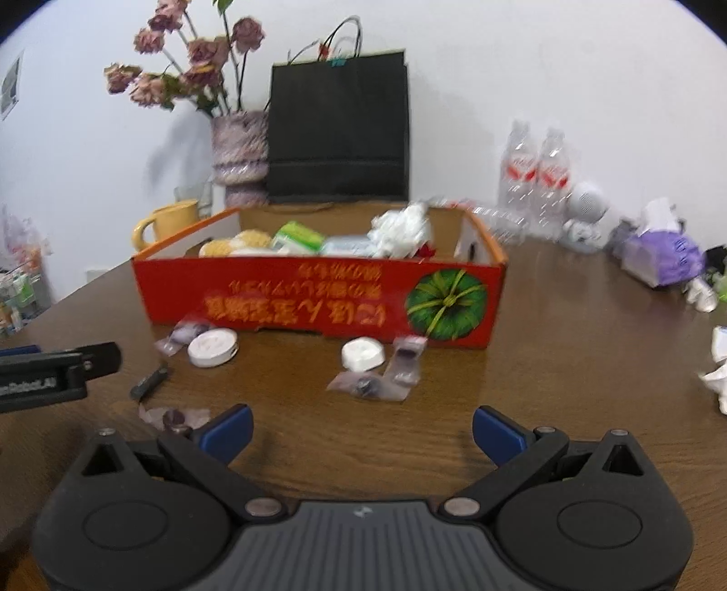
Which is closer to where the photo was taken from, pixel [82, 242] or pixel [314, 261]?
Pixel [314, 261]
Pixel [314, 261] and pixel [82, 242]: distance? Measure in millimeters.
~1330 mm
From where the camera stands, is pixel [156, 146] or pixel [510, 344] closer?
Pixel [510, 344]
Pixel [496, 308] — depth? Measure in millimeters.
~237 mm
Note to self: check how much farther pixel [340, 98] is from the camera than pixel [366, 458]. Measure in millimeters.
~311 mm
